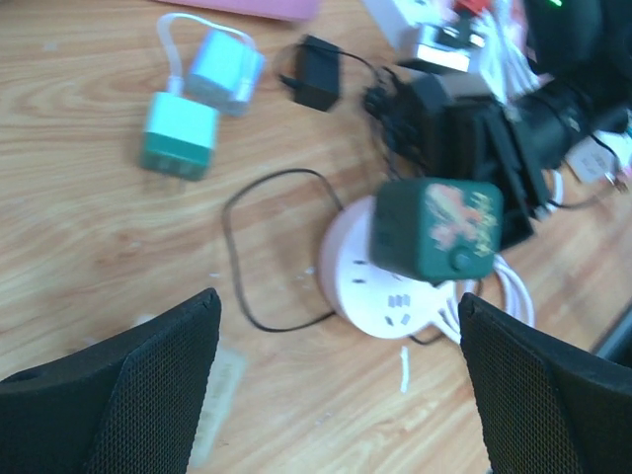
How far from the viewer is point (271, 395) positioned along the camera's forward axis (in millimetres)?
275

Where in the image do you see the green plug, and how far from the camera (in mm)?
[436,230], 226 mm

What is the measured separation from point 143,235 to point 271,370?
11.7cm

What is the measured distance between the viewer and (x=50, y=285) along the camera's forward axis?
0.238 meters

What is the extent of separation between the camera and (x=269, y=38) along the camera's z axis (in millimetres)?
353

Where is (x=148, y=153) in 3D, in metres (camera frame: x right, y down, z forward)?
(-0.099, -0.050, 0.259)

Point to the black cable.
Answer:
[232, 248]

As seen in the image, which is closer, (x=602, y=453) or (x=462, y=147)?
(x=602, y=453)

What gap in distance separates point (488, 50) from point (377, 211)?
131 mm

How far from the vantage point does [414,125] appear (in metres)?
0.368

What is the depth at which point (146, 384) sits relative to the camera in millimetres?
94

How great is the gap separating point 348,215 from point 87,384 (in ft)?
0.750

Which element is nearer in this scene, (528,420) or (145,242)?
(528,420)

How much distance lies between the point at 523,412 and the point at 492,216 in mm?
164

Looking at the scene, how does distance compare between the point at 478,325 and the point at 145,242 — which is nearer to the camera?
the point at 478,325

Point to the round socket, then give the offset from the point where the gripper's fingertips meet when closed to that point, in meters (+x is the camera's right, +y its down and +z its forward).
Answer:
(353, 286), offset (0.017, 0.013, 0.132)

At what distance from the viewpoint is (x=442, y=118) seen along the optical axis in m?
0.310

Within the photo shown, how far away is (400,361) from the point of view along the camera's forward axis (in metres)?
0.326

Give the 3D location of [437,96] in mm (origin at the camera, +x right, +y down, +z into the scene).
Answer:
(111, -127, 381)

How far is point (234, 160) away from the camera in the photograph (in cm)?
30.9
